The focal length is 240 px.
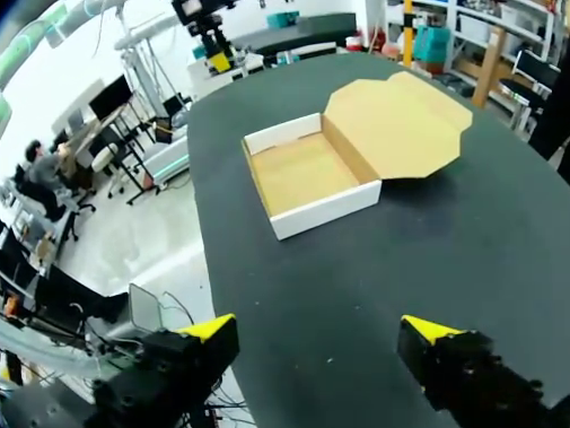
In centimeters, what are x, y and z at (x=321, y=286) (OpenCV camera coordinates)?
(3.9, 8.0, 25.1)

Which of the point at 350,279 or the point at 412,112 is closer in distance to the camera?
the point at 350,279

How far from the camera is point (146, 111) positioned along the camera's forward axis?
1.72 metres

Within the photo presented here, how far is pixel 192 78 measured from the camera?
2.33m

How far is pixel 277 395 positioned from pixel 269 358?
1.67 inches

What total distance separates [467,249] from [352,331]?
7.03 inches

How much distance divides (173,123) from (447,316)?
2056 millimetres

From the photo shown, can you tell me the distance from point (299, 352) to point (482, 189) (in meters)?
0.35

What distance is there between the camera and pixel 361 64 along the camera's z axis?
650 millimetres

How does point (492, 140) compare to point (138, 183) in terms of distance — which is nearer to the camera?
point (492, 140)

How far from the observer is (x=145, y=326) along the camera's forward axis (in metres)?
0.82

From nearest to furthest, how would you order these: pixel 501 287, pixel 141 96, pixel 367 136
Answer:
pixel 501 287, pixel 367 136, pixel 141 96

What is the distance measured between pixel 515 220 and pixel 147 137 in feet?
10.31

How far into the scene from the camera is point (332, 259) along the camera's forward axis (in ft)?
0.88

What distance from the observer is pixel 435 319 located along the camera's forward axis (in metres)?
0.19

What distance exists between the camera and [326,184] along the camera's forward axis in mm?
339

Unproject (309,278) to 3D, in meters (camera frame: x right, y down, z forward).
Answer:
(0.027, 0.073, 0.260)

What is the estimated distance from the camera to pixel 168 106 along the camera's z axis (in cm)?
172.5

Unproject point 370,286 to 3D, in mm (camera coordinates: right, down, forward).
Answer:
(93, 79, 237)

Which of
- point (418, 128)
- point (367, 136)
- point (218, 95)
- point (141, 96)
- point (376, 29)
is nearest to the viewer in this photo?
point (418, 128)

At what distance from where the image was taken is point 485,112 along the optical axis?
398 mm

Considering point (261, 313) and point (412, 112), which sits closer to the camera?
point (261, 313)

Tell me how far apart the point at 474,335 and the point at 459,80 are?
302.8 centimetres
